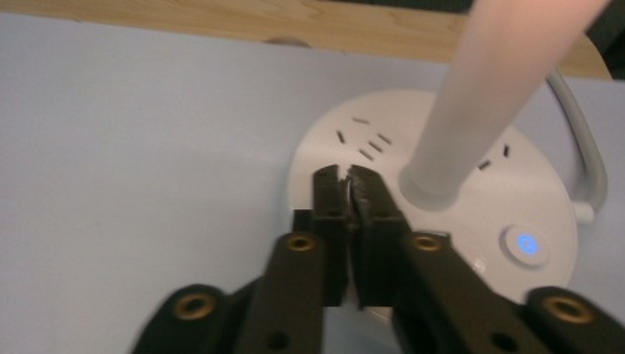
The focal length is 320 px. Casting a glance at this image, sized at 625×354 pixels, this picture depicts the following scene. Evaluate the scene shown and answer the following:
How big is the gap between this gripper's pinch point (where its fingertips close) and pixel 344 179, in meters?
0.006

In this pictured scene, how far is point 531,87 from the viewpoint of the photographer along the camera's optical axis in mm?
77

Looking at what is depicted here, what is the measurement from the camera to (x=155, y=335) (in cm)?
5.2

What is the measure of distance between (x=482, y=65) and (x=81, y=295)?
0.170 m

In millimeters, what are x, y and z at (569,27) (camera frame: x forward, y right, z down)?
(63, 51, -30)

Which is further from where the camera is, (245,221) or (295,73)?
(295,73)

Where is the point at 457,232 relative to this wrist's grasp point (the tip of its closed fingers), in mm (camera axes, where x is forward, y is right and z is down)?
(9, 46, 15)

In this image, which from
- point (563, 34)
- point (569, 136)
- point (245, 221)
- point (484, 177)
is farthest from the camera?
point (569, 136)

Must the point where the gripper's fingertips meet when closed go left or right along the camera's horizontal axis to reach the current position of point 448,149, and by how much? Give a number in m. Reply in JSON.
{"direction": "right", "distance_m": 0.034}

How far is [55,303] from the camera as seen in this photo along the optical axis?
13.5cm

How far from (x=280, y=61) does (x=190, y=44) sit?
6.7 centimetres

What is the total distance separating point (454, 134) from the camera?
3.69 inches

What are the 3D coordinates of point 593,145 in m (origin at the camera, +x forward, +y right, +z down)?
(0.171, 0.151, -0.017)

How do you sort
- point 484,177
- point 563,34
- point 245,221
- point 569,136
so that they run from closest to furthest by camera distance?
point 563,34
point 484,177
point 245,221
point 569,136

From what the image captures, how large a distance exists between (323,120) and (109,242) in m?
0.115

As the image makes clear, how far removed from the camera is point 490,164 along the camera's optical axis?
0.138 metres

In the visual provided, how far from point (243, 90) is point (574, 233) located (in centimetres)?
18.3

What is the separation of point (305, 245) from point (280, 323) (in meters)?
0.024

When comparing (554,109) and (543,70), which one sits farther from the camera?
(554,109)

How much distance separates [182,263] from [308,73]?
0.464 ft

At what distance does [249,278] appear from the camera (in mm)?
141

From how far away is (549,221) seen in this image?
0.123 meters

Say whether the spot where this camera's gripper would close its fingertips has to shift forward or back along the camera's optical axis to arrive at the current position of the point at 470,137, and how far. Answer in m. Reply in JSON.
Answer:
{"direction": "back", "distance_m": 0.019}

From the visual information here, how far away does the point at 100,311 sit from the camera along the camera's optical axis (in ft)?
0.436

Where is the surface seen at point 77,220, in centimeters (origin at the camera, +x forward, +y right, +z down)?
(15.5, -11.4, 2.1)

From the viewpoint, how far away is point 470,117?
0.287 feet

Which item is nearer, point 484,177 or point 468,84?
point 468,84
